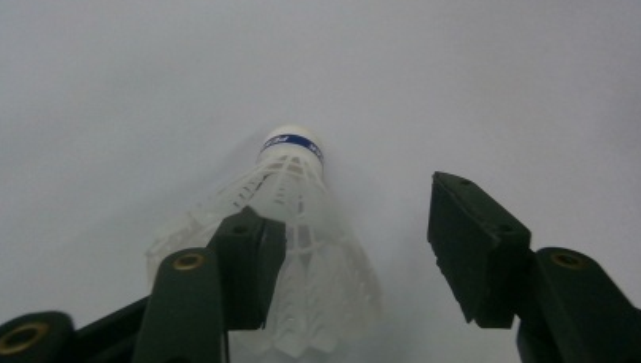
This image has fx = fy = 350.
1. How far away does the surface at 335,240 sit from the point where this was shot? Give it in centimetres.
12.7 cm.
2. quick q: the surface at 503,333 under 30 cm from the cam? Answer yes or no.
Yes.
3. What's the depth of the surface at 552,40 in this frame? Give it in centimetres.
23.9 cm.
4. Out of the surface at 556,121 and the surface at 143,35, which is closer in?
The surface at 143,35.
5. Estimate depth: the surface at 487,265. Give it in centimetres.
7.1 cm.
6. how far away is the surface at 530,59 from the camera in this shot
Give it in centimetres.
22.4 cm.
